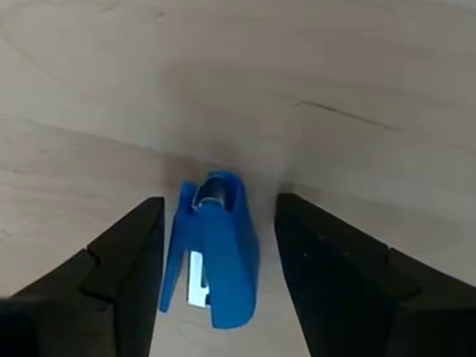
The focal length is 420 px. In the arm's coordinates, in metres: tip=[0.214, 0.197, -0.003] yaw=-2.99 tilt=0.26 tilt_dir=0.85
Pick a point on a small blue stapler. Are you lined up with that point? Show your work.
Small blue stapler: pixel (211, 251)
Going straight down, the gripper lands at: (219, 210)
Error right in the picture ~ 0.000 m
Error up in the picture ~ 0.000 m
Picture right, in the arm's axes = (cos(yaw), sin(yaw)) = (cos(-2.99), sin(-2.99)) = (-0.989, -0.151)
Picture up, in the arm's axes = (-sin(yaw), cos(yaw)) = (0.151, -0.989)
Move = error right * picture right + error up * picture up = 0.000 * (-0.989, -0.151) + 0.000 * (0.151, -0.989) = (0.000, 0.000) m
Target = tip + move = (0.214, 0.197) + (0.000, 0.000) = (0.214, 0.197) m
Distance to move = sqrt(0.000**2 + 0.000**2) = 0.000 m
Lined up (within 0.02 m)? 0.000 < 0.02, so yes
